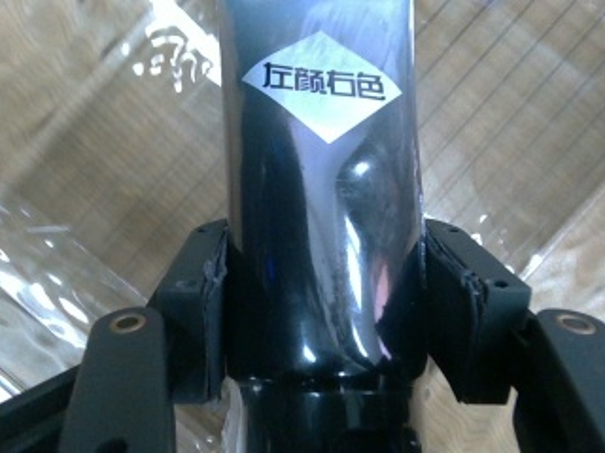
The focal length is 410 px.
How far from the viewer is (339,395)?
2.82 inches

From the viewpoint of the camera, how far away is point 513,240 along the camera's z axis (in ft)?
0.45

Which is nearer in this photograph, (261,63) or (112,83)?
(261,63)

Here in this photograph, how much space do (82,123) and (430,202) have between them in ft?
0.39

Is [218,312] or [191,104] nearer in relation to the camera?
[218,312]

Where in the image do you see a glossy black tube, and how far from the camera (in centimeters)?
(318, 189), 7.6 centimeters

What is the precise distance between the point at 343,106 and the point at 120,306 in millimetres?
103

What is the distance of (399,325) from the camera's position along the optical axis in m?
0.08

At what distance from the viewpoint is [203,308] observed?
0.07m

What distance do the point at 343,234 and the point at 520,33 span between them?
0.11 metres

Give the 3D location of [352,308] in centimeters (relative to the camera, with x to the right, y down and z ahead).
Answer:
(0.9, 1.5, 7.5)

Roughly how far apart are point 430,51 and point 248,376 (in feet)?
0.38

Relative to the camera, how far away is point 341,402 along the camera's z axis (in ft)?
0.23

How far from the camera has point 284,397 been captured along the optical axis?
0.237 feet

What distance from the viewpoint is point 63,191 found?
0.13 meters

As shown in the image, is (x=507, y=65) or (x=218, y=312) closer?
(x=218, y=312)

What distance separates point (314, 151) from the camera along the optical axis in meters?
0.08

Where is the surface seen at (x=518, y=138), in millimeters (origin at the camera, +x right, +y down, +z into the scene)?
(71, -29, 138)
